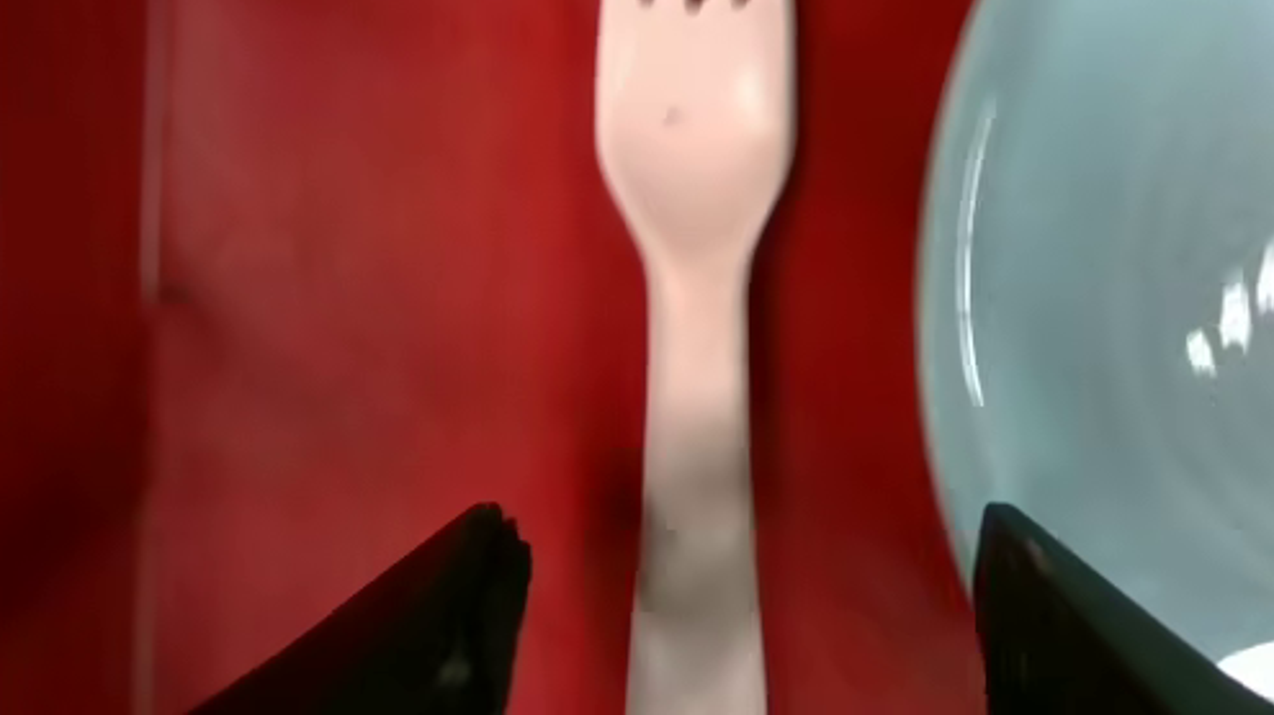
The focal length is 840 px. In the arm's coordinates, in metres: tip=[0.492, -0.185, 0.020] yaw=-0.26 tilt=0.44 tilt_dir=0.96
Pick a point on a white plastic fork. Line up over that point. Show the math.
White plastic fork: pixel (693, 124)
Going straight down, the gripper lands at: (723, 504)
Offset right in the image ≈ -0.004 m
Offset up in the image ≈ 0.050 m
Image right, in the arm's axes = (cos(yaw), sin(yaw)) = (cos(-0.26), sin(-0.26)) = (0.966, -0.257)
Image up, in the arm's axes = (-sin(yaw), cos(yaw)) = (0.257, 0.966)
Move = offset right × image right + offset up × image up = -0.004 × (0.966, -0.257) + 0.050 × (0.257, 0.966) = (0.009, 0.049) m
Target = tip + move = (0.492, -0.185) + (0.009, 0.049) = (0.501, -0.136) m
Length of the move = √(0.009² + 0.049²) = 0.050 m
Already lined up (within 0.02 m)? 0.050 ≥ 0.02, so no
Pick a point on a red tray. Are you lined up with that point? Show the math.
Red tray: pixel (312, 176)
Going straight down, the gripper lands at: (723, 504)
Offset right in the image ≈ -0.053 m
Offset up in the image ≈ 0.043 m
Image right, in the arm's axes = (cos(yaw), sin(yaw)) = (cos(-0.26), sin(-0.26)) = (0.966, -0.257)
Image up, in the arm's axes = (-sin(yaw), cos(yaw)) = (0.257, 0.966)
Move = offset right × image right + offset up × image up = -0.053 × (0.966, -0.257) + 0.043 × (0.257, 0.966) = (-0.040, 0.055) m
Target = tip + move = (0.492, -0.185) + (-0.040, 0.055) = (0.452, -0.130) m
Length of the move = √((-0.040)² + 0.055²) = 0.068 m
Lined up (within 0.02 m)? 0.068 ≥ 0.02, so no
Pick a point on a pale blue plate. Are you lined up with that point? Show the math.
Pale blue plate: pixel (1264, 253)
Going straight down, the gripper lands at: (723, 504)
Offset right in the image ≈ 0.085 m
Offset up in the image ≈ 0.033 m
Image right, in the arm's axes = (cos(yaw), sin(yaw)) = (cos(-0.26), sin(-0.26)) = (0.966, -0.257)
Image up, in the arm's axes = (-sin(yaw), cos(yaw)) = (0.257, 0.966)
Move = offset right × image right + offset up × image up = 0.085 × (0.966, -0.257) + 0.033 × (0.257, 0.966) = (0.091, 0.010) m
Target = tip + move = (0.492, -0.185) + (0.091, 0.010) = (0.583, -0.175) m
Length of the move = √(0.091² + 0.010²) = 0.092 m
Lined up (within 0.02 m)? 0.092 ≥ 0.02, so no
